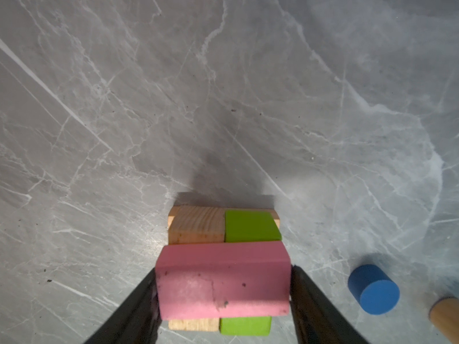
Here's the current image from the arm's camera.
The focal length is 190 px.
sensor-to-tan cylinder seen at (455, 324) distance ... 15.0 centimeters
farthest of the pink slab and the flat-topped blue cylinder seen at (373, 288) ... the flat-topped blue cylinder
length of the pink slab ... 6.0 centimeters
